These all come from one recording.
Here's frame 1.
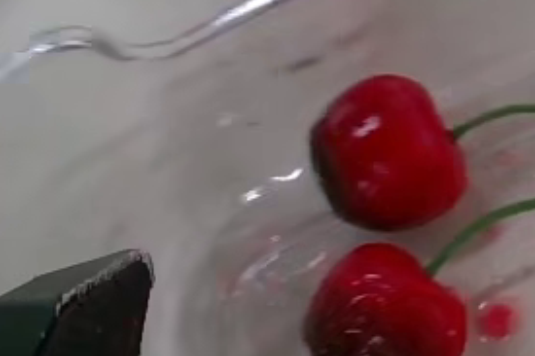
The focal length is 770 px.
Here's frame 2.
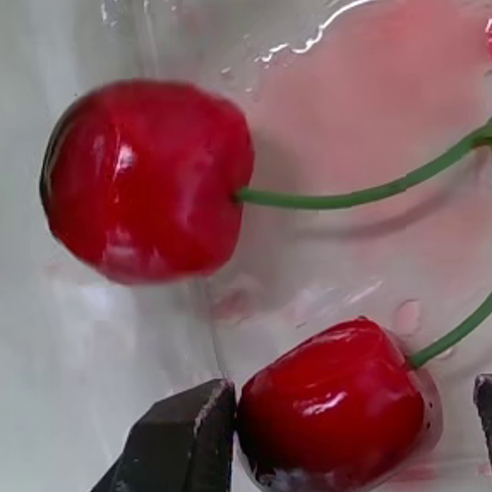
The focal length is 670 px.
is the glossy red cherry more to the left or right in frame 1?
Right
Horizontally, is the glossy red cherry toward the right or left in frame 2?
Left
